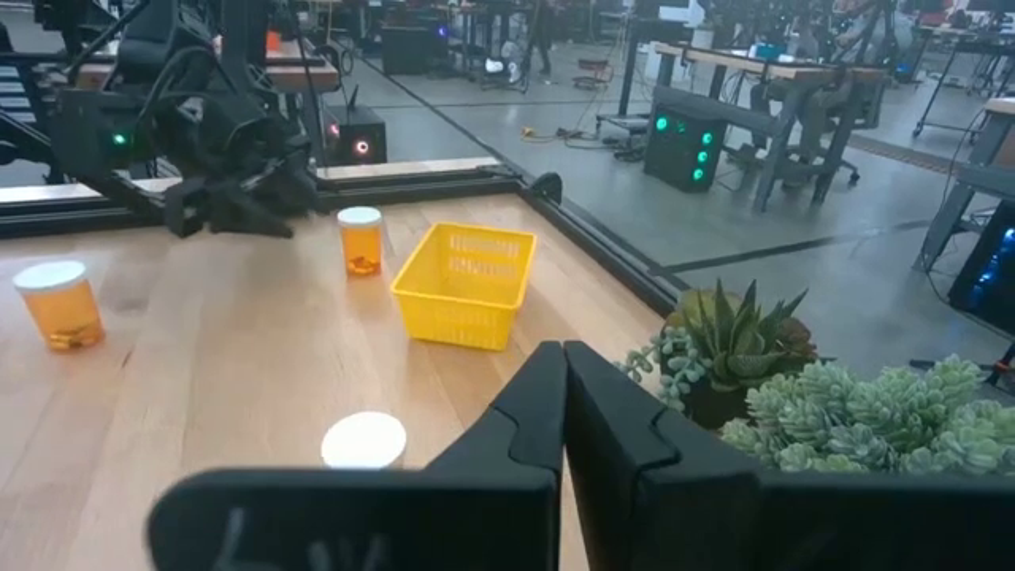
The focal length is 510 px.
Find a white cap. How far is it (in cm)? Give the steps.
Location: (365, 438)
Edges: (324, 440), (405, 440)
Apparent size = 405 - 324 = 81 px
Real size ≈ 4.4 cm
Depth = focal length * real size / apparent size = 510 * 4.4 / 81 = 27.7 cm
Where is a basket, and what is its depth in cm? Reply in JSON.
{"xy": [460, 284], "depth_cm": 55.4}
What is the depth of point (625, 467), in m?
0.062
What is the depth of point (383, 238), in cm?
65.0
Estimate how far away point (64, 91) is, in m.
0.451
